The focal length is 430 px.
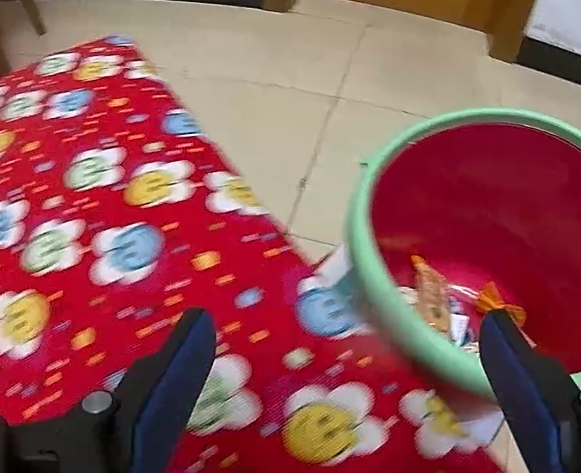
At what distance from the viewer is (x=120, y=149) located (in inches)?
10.38

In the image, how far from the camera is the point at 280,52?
4.394ft

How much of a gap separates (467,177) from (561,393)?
0.333 metres

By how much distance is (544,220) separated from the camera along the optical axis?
0.367m

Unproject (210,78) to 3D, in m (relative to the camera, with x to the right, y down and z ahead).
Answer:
(-0.256, -0.477, 1.249)

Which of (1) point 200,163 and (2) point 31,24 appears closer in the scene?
(1) point 200,163

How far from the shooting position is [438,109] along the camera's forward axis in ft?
3.859

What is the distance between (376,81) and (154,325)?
1218 mm

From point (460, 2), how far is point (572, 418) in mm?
1771

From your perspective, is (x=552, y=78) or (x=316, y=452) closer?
(x=316, y=452)

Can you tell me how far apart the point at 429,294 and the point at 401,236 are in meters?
0.076

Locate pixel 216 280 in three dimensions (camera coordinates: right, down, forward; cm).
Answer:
(-3.6, 2.1, 20.7)

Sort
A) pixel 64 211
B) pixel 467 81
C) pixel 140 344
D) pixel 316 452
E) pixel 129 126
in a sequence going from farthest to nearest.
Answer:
pixel 467 81 → pixel 129 126 → pixel 64 211 → pixel 140 344 → pixel 316 452

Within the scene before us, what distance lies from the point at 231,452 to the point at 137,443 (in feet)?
0.343

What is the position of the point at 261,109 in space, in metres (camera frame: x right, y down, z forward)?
(-0.087, -0.350, 1.162)

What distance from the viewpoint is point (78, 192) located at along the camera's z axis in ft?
0.794

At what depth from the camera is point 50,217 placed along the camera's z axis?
23.0cm

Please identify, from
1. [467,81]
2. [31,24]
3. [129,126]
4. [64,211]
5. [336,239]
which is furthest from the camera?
[31,24]

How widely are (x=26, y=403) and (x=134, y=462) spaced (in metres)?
0.147

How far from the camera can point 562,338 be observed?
35.1 cm

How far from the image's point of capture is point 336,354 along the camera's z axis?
187 millimetres

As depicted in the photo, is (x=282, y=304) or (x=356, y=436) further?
(x=282, y=304)

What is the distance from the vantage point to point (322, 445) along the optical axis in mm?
163
